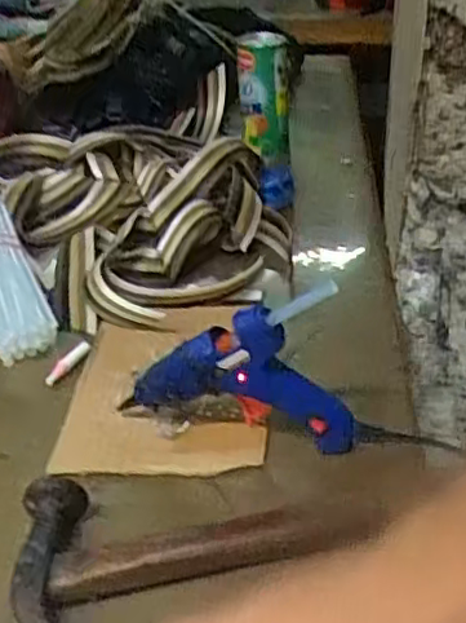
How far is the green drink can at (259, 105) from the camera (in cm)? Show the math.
Opposite edges: (262, 31), (267, 164)
Actual span ~ 14.1 cm
Span in the image = sqrt((267 - 262)**2 + (164 - 31)**2) = 133 px
Focal length ~ 750 px
Depth = focal length * actual span / span in the image = 750 * 14.1 / 133 = 79.5 cm
